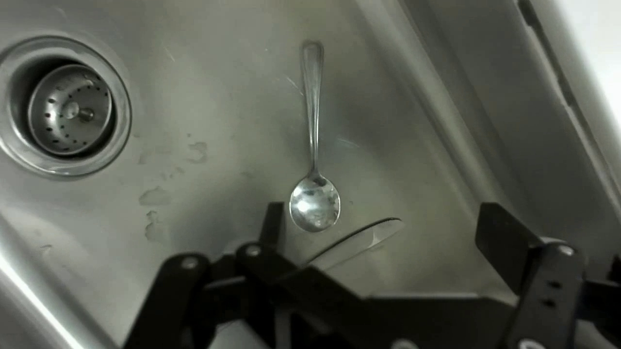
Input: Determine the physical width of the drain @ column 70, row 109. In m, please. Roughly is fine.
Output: 0.07 metres
